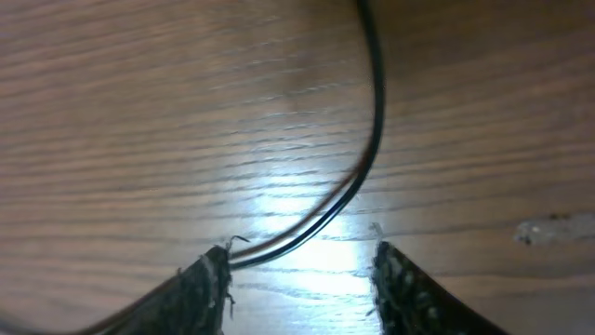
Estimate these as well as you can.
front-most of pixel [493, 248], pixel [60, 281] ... pixel [493, 248]
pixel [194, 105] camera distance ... 15 cm
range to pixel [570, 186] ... 14 cm
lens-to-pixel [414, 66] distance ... 13 cm
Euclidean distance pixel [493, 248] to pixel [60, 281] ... 28 cm
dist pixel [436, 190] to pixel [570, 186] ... 6 cm
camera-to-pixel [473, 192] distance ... 15 cm
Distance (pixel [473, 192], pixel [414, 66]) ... 7 cm
